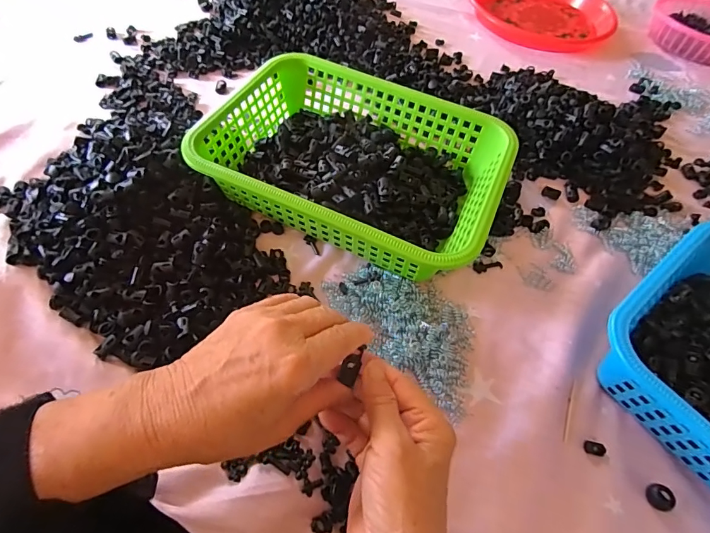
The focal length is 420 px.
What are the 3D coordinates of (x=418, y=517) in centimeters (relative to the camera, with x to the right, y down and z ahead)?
(3.4, 13.7, 24.5)

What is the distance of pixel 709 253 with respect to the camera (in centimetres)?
41.6

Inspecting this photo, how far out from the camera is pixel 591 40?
71.8cm

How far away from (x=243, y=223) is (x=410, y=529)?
0.971 ft

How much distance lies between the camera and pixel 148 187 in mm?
390

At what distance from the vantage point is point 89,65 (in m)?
0.544

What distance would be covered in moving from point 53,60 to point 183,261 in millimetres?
417

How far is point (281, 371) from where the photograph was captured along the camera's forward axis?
0.765 feet

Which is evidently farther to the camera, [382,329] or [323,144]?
[323,144]

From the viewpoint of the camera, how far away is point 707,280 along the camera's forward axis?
41.7 centimetres

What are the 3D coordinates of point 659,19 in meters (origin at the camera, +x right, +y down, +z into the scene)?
(0.525, -0.429, 0.723)

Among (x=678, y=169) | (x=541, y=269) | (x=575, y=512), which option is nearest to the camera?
(x=575, y=512)

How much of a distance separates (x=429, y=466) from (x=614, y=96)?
2.095ft

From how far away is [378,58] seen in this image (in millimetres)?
584

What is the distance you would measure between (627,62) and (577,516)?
69.3 centimetres

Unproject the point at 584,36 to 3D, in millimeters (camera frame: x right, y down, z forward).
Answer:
(398, -403, 722)

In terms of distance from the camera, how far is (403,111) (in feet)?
1.583

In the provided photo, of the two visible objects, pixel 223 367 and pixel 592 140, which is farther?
pixel 592 140

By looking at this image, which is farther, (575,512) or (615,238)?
(615,238)

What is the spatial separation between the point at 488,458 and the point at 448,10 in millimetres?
733

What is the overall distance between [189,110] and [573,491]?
0.560 metres

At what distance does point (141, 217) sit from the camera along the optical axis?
388 millimetres

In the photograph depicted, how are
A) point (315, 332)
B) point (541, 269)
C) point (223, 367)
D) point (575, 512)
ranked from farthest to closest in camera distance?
1. point (541, 269)
2. point (575, 512)
3. point (315, 332)
4. point (223, 367)
